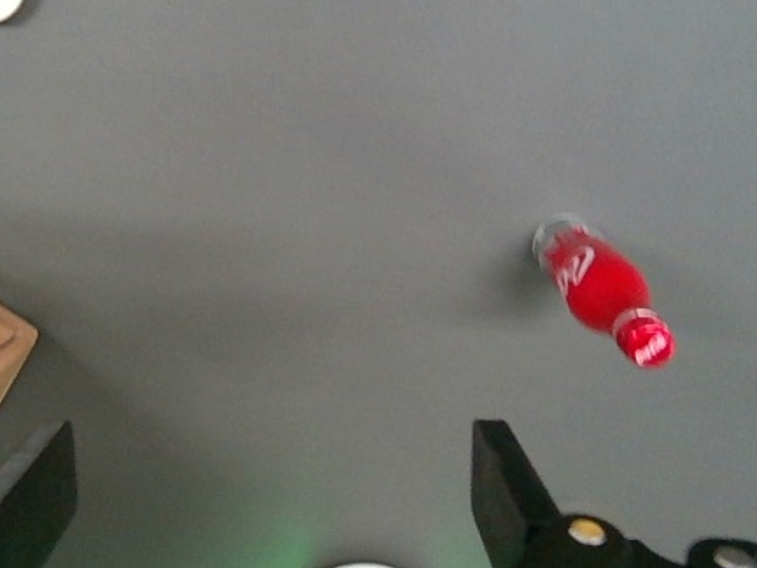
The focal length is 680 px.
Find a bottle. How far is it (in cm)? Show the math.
Pixel: (601, 284)
Edge pixels: (578, 319), (633, 264)
Size in the image = √((633 - 578)² + (319 - 264)²) = 78 px
Real size ≈ 5.0 cm
Depth = focal length × real size / size in the image = 680 × 5.0 / 78 = 43.6 cm
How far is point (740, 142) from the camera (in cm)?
52.5
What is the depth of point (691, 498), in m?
0.608
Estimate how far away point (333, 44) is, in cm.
52.9
